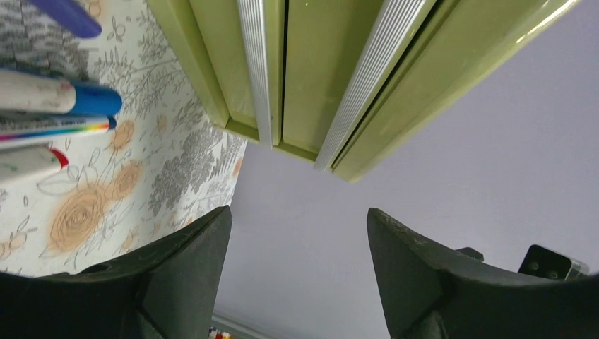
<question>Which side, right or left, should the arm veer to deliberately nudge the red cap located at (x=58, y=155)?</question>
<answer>Left.</answer>
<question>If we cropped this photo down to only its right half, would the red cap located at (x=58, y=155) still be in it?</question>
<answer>No.</answer>
